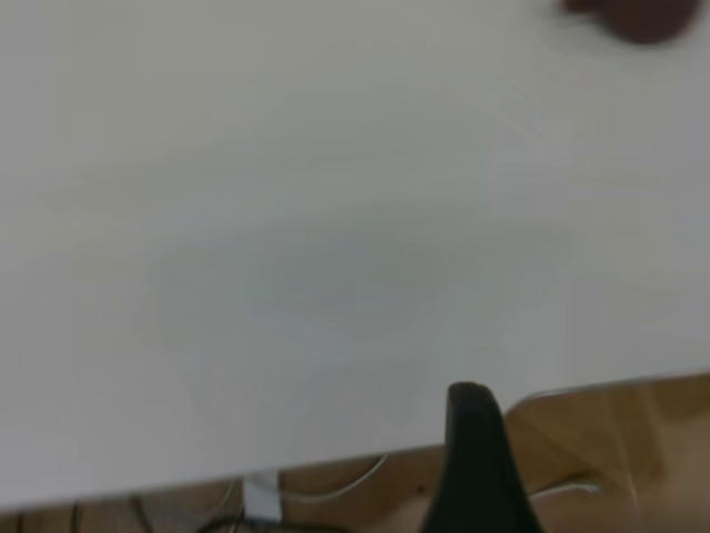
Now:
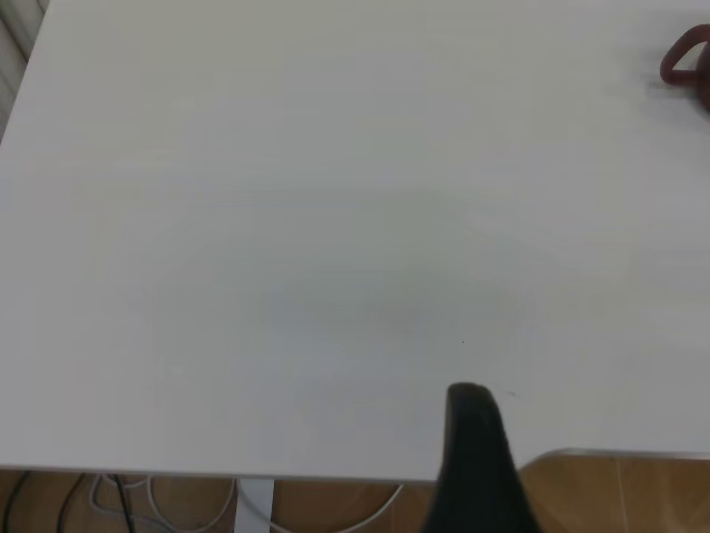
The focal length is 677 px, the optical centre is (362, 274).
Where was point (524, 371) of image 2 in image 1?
[483, 325]
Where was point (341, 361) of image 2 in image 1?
[307, 350]
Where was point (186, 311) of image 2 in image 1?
[146, 330]
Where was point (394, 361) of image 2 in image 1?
[358, 340]
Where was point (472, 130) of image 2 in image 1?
[394, 93]
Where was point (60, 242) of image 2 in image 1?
out of view
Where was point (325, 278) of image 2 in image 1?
[277, 271]
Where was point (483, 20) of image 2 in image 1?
out of view
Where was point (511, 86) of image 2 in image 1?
[425, 40]
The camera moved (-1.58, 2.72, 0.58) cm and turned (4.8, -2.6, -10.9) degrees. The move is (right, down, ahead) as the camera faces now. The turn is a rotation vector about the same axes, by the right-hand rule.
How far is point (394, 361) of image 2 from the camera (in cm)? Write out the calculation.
Match in image 1: (358, 340)
Lens distortion: small
With the camera's turn undone = (358, 340) rotated by (-4.8, 2.6, 10.9) degrees = (371, 399)
Shift in y = 399 - 361 = 38 px
Pixels from centre = 399 - 274 = 125 px
Depth = (focal length * move down - pixels from centre * move ahead) / shift = (677 * 2.72 - 125 * 0.58) / 38 = (1841.44 - 72.5) / 38 = 1768.94 / 38 = 46.6 cm
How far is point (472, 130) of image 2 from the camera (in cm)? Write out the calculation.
Match in image 1: (394, 93)
Lens distortion: small
With the camera's turn undone = (394, 93) rotated by (-4.8, 2.6, 10.9) degrees = (452, 164)
Shift in y = 164 - 130 = 34 px
Pixels from centre = 164 - 274 = -110 px
Depth = (focal length * move down - pixels from centre * move ahead) / shift = (677 * 2.72 - (-110) * 0.58) / 34 = (1841.44 - (-63.8)) / 34 = 1905.24 / 34 = 56.0 cm
